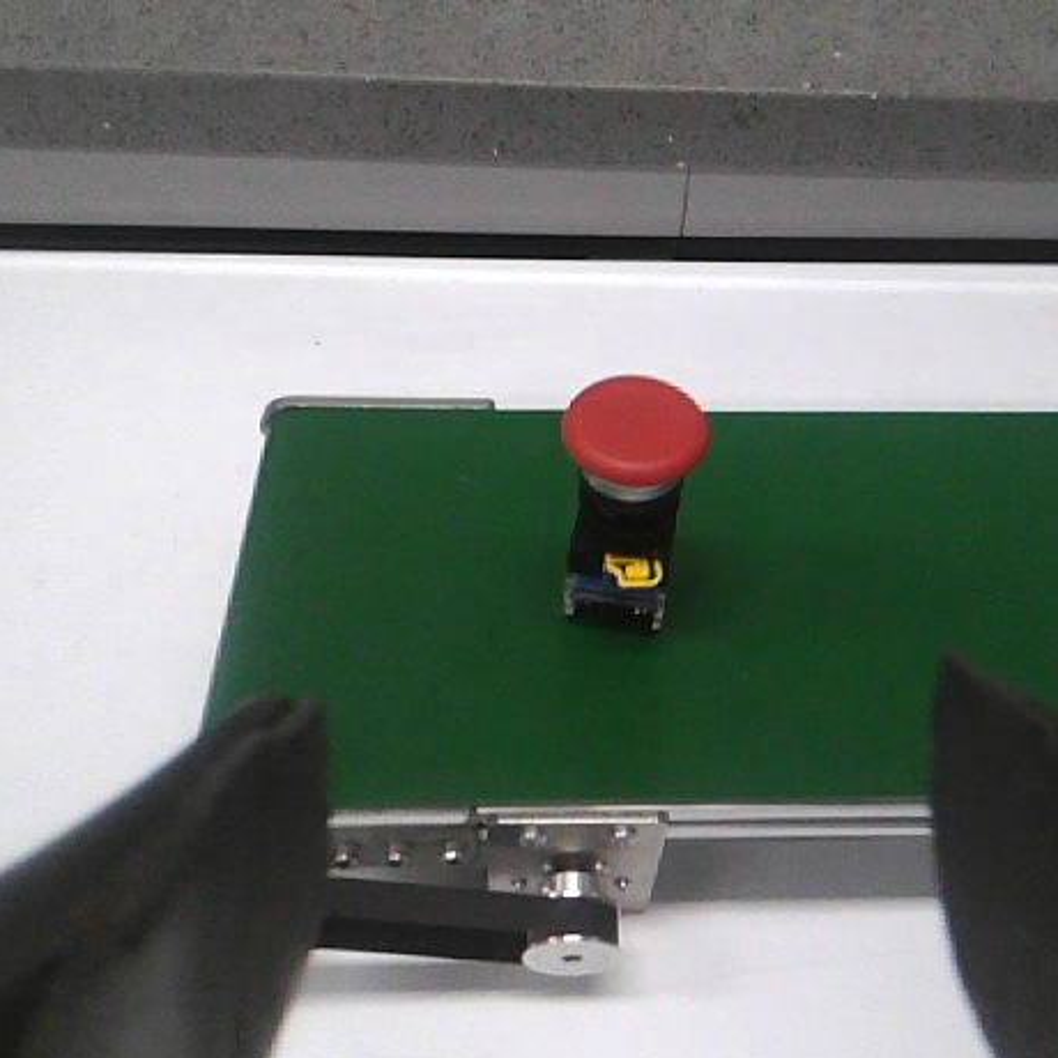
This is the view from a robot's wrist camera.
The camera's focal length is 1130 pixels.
the red button, width
A. 37 mm
B. 66 mm
C. 20 mm
A

the depth at the red button?
A. 140 mm
B. 68 mm
C. 290 mm
C

